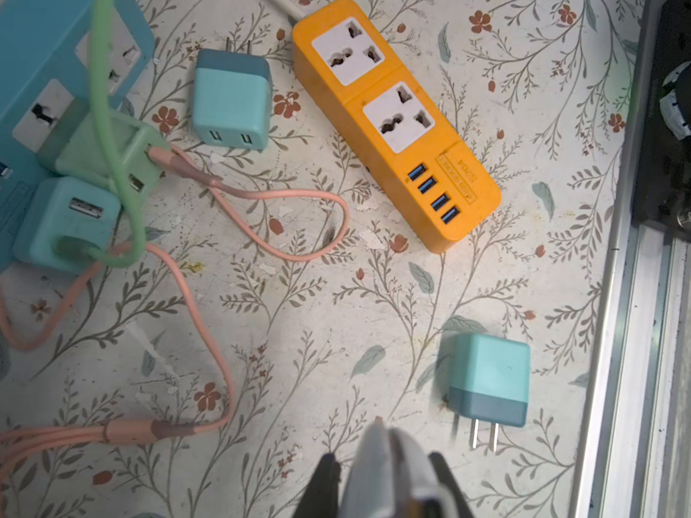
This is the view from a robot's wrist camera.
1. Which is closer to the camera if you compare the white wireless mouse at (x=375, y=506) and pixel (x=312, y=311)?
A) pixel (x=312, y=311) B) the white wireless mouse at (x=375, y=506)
B)
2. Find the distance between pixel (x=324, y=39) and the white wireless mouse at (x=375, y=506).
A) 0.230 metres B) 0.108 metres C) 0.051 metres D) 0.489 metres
A)
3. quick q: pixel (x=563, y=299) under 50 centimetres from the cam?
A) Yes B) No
A)
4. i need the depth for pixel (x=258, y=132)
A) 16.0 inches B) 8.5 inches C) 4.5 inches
B)
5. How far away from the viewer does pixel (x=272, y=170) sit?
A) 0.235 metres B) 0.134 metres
A)
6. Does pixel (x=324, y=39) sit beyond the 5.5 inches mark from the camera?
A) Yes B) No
A)
